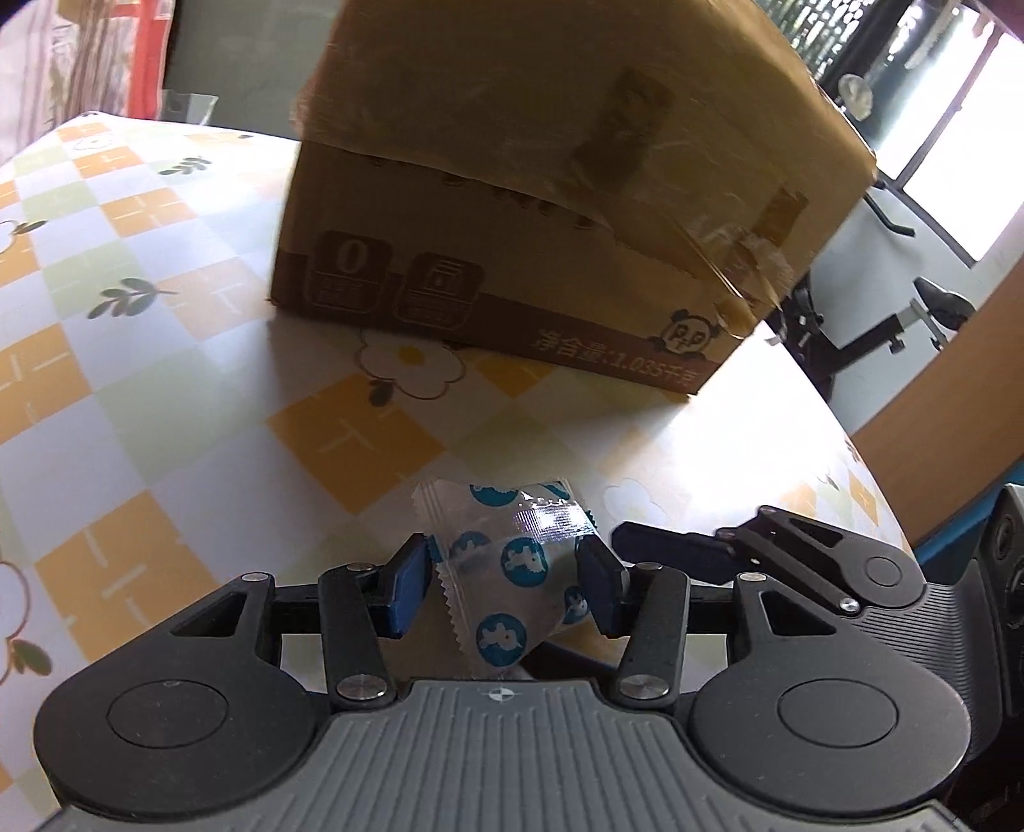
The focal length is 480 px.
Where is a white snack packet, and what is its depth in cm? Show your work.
Pixel: (512, 564)
Edges: (442, 585), (574, 543)
Span in pixels = √((574 − 442)² + (585 − 543)²) = 139 px
Actual span ≈ 4.1 cm
Depth = focal length × actual span ÷ span in pixels = 480 × 4.1 ÷ 139 = 14.2 cm
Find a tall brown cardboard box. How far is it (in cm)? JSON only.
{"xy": [544, 191], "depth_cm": 18.2}
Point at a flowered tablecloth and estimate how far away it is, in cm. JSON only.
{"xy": [160, 383], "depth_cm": 15.8}
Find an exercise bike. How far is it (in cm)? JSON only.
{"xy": [896, 319], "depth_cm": 100.9}
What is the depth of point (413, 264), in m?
0.202
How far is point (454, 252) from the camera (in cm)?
20.1
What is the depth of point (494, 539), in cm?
13.7
